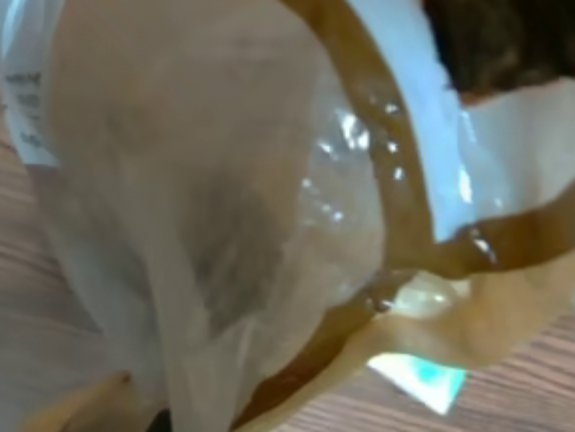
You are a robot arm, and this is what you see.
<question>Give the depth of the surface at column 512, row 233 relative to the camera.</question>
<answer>The camera is 168 millimeters from the surface at column 512, row 233.</answer>
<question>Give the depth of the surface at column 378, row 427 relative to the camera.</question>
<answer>The camera is 292 millimeters from the surface at column 378, row 427.</answer>
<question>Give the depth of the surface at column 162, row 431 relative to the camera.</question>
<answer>The camera is 83 millimeters from the surface at column 162, row 431.</answer>
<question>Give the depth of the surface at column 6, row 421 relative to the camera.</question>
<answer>The camera is 266 millimeters from the surface at column 6, row 421.</answer>
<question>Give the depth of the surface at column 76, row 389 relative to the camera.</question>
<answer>The camera is 270 millimeters from the surface at column 76, row 389.</answer>
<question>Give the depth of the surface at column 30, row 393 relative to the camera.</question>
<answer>The camera is 267 millimeters from the surface at column 30, row 393.</answer>
